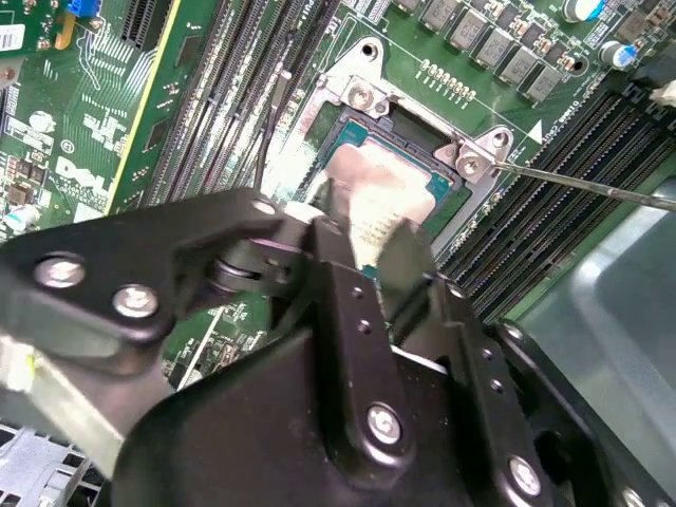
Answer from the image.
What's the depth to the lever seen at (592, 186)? It's 11 centimeters away.
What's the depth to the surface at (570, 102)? It's 14 centimeters away.
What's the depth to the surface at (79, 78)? It's 15 centimeters away.
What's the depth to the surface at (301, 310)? It's 10 centimeters away.
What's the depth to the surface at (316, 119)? It's 15 centimeters away.
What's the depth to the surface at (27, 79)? It's 15 centimeters away.
